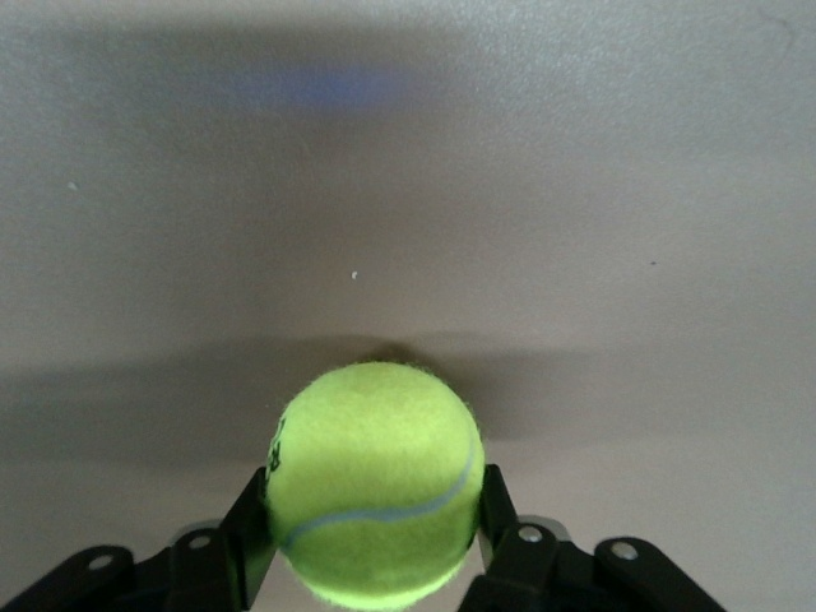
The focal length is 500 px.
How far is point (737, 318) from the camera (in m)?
0.165
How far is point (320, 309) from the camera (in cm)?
15.9
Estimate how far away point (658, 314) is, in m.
0.164
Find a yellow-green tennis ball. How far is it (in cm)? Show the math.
Pixel: (375, 471)
Endpoints: (268, 485), (481, 485)
Size in pixels = 481 - 268 = 213 px
Real size ~ 5.7 cm
Depth = focal length * real size / size in pixels = 500 * 5.7 / 213 = 13.4 cm
